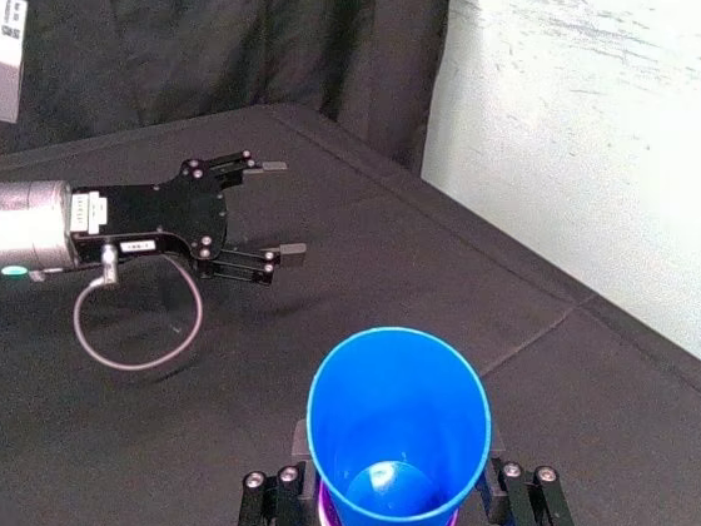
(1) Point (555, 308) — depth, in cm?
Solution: Around 46.0 cm.
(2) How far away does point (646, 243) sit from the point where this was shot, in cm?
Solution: About 69.1 cm.
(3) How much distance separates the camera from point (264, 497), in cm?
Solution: Depth: 14.8 cm.
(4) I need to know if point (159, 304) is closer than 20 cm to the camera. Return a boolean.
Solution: false
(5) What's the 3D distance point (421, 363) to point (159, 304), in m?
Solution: The distance is about 0.329 m.
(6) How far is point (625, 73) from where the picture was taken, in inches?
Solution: Looks like 25.4 in.
